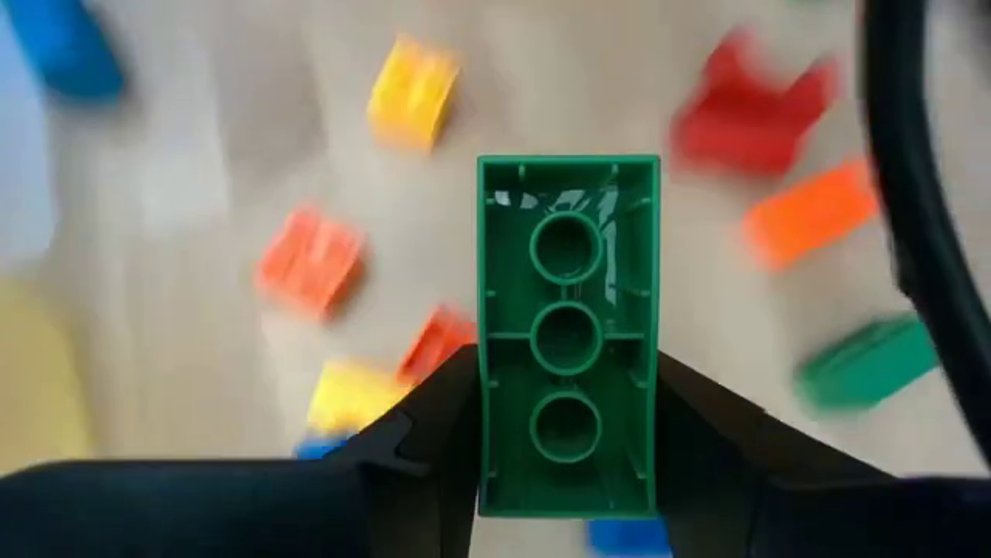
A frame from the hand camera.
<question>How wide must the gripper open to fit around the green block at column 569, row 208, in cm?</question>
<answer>Approximately 3.0cm</answer>
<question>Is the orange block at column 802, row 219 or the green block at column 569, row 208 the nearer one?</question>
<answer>The green block</answer>
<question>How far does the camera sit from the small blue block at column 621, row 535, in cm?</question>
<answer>Approximately 18.9cm</answer>
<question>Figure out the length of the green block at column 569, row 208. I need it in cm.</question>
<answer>Approximately 6.3cm</answer>
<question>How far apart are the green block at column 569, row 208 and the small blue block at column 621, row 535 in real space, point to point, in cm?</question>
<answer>Approximately 14.8cm</answer>
